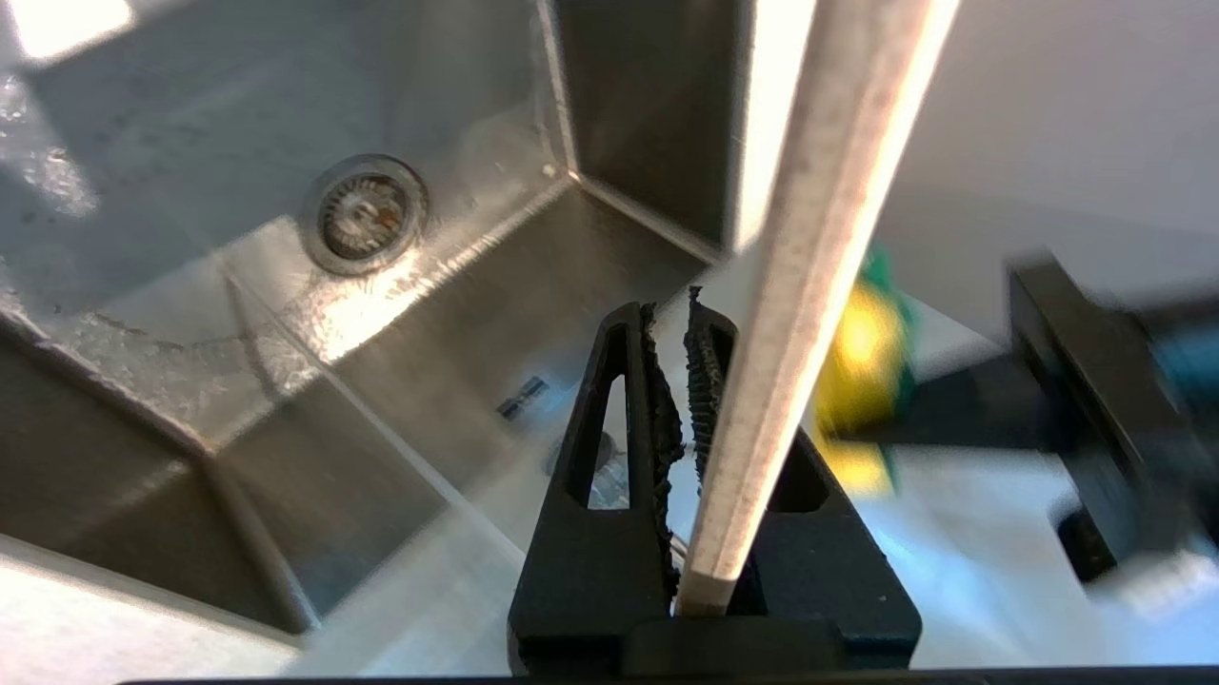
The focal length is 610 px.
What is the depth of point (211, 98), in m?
0.403
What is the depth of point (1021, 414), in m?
0.193
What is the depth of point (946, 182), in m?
0.610
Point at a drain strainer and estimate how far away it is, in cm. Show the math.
Position in the image: (366, 207)
Endpoints: (305, 215), (425, 215)
Size in pixels = 425 - 305 = 120 px
Real size ~ 11.0 cm
Depth = focal length * real size / size in pixels = 610 * 11.0 / 120 = 55.9 cm
